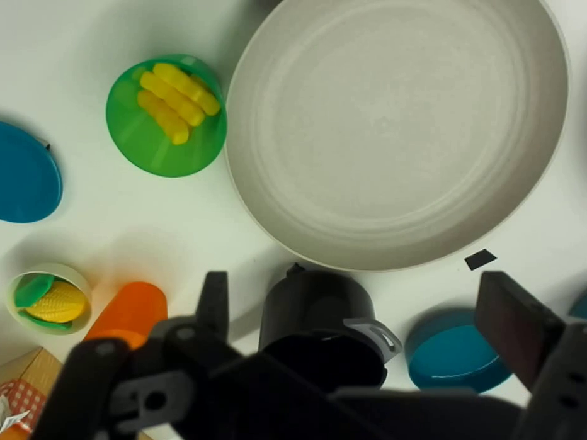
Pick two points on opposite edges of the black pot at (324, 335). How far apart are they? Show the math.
Physical size ≈ 12.1 cm
Edges: (270, 290), (383, 365)
Size in pixels = √((383 − 270)² + (365 − 290)²) = 136 px
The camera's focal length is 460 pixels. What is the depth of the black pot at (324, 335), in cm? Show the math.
Distance from the camera = focal length × physical size ÷ size in pixels = 460 × 12.1 ÷ 136 = 40.9 cm
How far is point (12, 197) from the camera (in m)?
0.409
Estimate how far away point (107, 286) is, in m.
0.470
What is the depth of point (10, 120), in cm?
37.9
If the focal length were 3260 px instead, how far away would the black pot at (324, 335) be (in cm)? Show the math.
Distance from the camera = focal length × physical size ÷ size in pixels = 3260 × 12.1 ÷ 136 = 290.0 cm
